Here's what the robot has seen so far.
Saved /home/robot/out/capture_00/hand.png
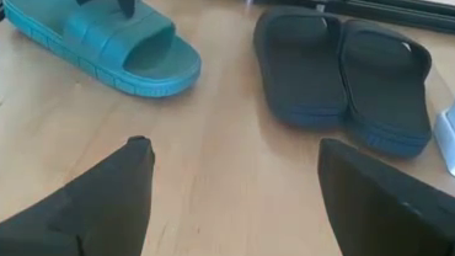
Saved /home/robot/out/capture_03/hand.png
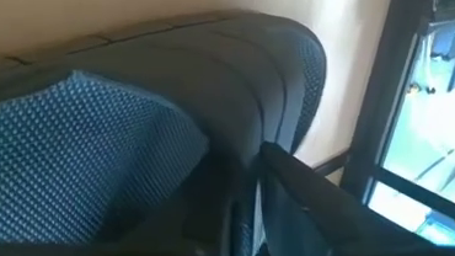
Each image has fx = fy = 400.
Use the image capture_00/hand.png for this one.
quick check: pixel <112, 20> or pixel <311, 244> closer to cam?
Pixel <311, 244>

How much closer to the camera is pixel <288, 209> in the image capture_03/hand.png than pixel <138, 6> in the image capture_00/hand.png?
0.330m

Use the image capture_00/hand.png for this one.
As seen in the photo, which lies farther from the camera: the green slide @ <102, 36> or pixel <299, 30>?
Pixel <299, 30>

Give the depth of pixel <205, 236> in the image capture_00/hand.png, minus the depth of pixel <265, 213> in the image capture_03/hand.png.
0.188m

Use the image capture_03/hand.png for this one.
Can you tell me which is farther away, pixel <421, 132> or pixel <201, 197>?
Pixel <421, 132>

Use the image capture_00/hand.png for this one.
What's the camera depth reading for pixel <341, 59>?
0.447m

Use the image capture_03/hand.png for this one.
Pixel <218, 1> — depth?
0.153m

